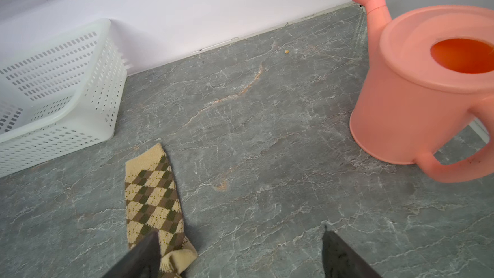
I need to move sideways to line up with the tan-brown argyle sock, and the move is 12 cm to the left.
